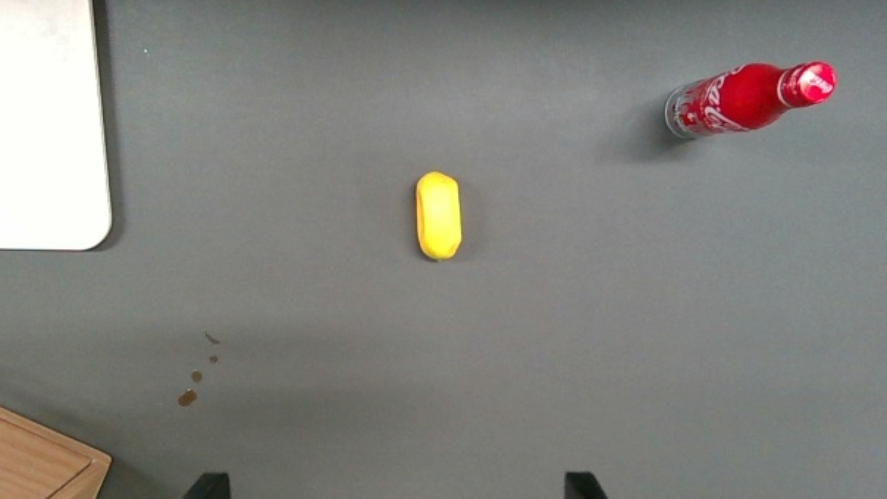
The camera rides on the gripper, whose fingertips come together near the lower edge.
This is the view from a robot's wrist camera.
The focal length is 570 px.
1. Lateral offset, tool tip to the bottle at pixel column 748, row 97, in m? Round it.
Right 0.25 m
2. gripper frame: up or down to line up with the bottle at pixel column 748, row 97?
Up
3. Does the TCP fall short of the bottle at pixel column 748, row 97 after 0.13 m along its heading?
Yes
